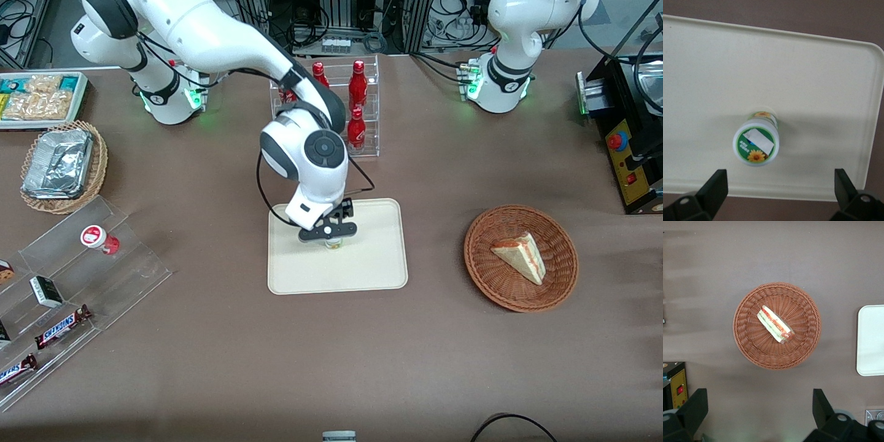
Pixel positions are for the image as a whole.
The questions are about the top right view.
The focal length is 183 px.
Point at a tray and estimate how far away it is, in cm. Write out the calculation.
Pixel: (838, 88)
Endpoints: (753, 197), (763, 28)
Apparent size = √((763 − 753)² + (197 − 28)²) = 169 px
Physical size ≈ 27.5 cm
Distance = focal length × physical size ÷ apparent size = 183 × 27.5 ÷ 169 = 29.8 cm
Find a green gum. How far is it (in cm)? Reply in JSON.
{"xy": [756, 143], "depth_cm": 21.3}
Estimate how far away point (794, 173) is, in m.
0.31
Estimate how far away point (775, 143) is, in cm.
21.5
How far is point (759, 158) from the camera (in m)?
0.22
